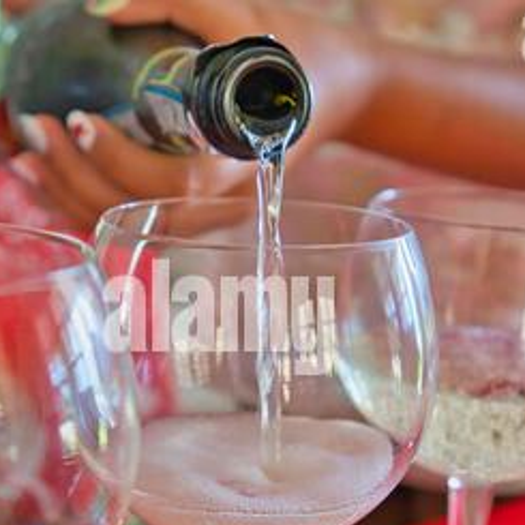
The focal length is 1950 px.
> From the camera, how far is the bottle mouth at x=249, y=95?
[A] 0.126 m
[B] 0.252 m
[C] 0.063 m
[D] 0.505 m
D
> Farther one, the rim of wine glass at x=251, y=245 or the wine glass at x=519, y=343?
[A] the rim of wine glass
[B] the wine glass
B
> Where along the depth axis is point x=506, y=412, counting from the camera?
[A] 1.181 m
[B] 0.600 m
B
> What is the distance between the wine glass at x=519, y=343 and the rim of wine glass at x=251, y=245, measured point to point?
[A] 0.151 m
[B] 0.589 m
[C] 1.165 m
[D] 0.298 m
A
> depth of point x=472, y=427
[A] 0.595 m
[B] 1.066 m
A
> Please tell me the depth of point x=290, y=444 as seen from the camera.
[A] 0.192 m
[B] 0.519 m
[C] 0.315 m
B
